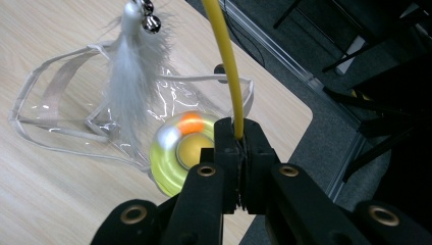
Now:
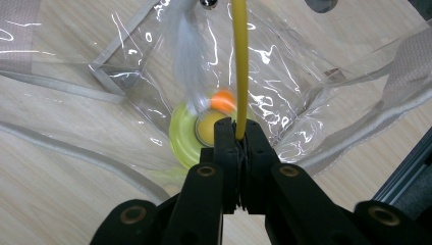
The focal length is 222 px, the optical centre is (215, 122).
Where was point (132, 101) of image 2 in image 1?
[112, 140]
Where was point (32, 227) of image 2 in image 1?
[35, 234]
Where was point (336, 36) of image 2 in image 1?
hidden
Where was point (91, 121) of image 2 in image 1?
[83, 155]
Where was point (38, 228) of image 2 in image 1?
[40, 234]
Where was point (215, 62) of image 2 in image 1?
[165, 115]
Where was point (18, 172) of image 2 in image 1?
[29, 194]
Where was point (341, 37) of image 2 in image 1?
hidden
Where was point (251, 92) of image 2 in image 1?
hidden
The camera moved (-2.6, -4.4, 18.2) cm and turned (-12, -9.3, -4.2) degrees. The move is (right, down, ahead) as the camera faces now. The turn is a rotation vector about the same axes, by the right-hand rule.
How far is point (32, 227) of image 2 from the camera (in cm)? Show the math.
Match in image 1: (35, 234)
Lens distortion: small
Without the rotation = (35, 234) rotated by (12, 9.3, 4.2) degrees = (93, 163)
Shift in y = 163 - 227 = -64 px
Pixels from centre = 163 - 122 = 41 px
Depth = (focal length × move down - pixels from centre × move ahead) / shift = (222 × (-4.4) - 41 × 18.2) / (-64) = (-976.8 - 746.2) / (-64) = -1723 / (-64) = 26.9 cm
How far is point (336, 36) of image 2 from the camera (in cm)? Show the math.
Match in image 1: hidden, so can't triangulate
Depth by eye ≈ 29.9 cm
